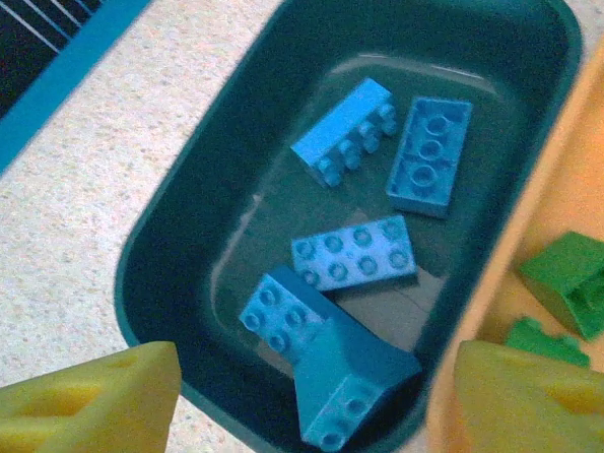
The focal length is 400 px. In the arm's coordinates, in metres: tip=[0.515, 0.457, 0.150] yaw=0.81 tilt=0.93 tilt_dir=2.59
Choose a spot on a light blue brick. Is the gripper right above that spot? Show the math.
Light blue brick: pixel (354, 387)
Going straight down, the gripper lands at: (359, 373)
Error right in the picture ~ -0.002 m
Error up in the picture ~ -0.004 m
Picture right, in the arm's axes = (cos(yaw), sin(yaw)) = (cos(0.81), sin(0.81)) = (0.689, 0.724)
Picture up, in the arm's axes = (-sin(yaw), cos(yaw)) = (-0.724, 0.689)
Move = error right * picture right + error up * picture up = -0.002 * (0.689, 0.724) + (-0.004) * (-0.724, 0.689) = (0.002, -0.004) m
New position = tip + move = (0.515, 0.457) + (0.002, -0.004) = (0.517, 0.453) m
Distance to move = sqrt(0.002**2 + (-0.004)**2) = 0.004 m
Lined up (within 0.02 m)? 0.004 < 0.02, so yes
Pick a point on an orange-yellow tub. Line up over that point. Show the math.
Orange-yellow tub: pixel (583, 148)
Going straight down, the gripper lands at: (359, 373)
Error right in the picture ~ 0.116 m
Error up in the picture ~ 0.109 m
Picture right, in the arm's axes = (cos(yaw), sin(yaw)) = (cos(0.81), sin(0.81)) = (0.689, 0.724)
Picture up, in the arm's axes = (-sin(yaw), cos(yaw)) = (-0.724, 0.689)
Move = error right * picture right + error up * picture up = 0.116 * (0.689, 0.724) + 0.109 * (-0.724, 0.689) = (0.001, 0.159) m
New position = tip + move = (0.515, 0.457) + (0.001, 0.159) = (0.516, 0.616) m
Distance to move = sqrt(0.001**2 + 0.159**2) = 0.159 m
Lined up before the move (within 0.02 m)? 0.159 >= 0.02, so no
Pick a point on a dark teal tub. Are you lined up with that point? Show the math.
Dark teal tub: pixel (202, 183)
Going straight down, the gripper lands at: (359, 373)
Error right in the picture ~ -0.089 m
Error up in the picture ~ 0.105 m
Picture right, in the arm's axes = (cos(yaw), sin(yaw)) = (cos(0.81), sin(0.81)) = (0.689, 0.724)
Picture up, in the arm's axes = (-sin(yaw), cos(yaw)) = (-0.724, 0.689)
Move = error right * picture right + error up * picture up = -0.089 * (0.689, 0.724) + 0.105 * (-0.724, 0.689) = (-0.137, 0.008) m
New position = tip + move = (0.515, 0.457) + (-0.137, 0.008) = (0.378, 0.465) m
Distance to move = sqrt((-0.137)**2 + 0.008**2) = 0.137 m
Lined up (within 0.02 m)? 0.137 >= 0.02, so no
